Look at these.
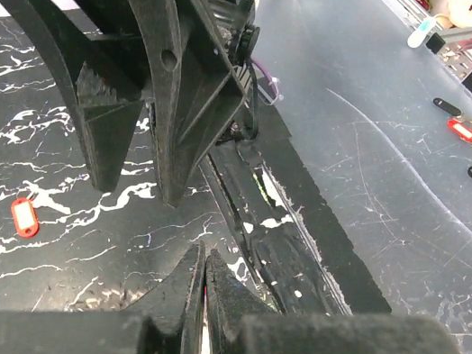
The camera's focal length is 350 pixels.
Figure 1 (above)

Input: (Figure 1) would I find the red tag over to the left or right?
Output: left
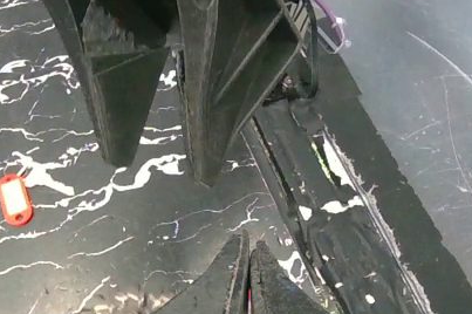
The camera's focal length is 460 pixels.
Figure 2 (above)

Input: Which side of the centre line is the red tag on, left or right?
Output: left
